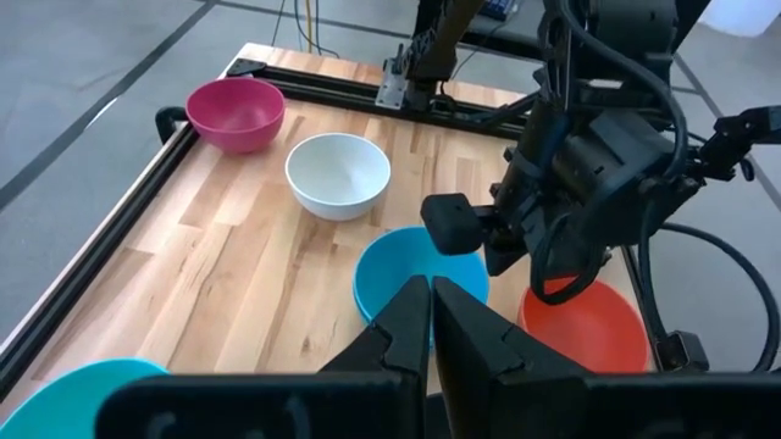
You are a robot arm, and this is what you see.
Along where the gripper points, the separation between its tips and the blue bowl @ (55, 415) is 166 millimetres.
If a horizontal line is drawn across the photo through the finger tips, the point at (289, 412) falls below it.
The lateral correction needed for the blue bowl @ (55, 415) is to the left.
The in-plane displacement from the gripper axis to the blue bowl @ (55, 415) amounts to 306 millimetres to the left and 219 millimetres down.
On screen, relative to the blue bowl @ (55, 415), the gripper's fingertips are higher.
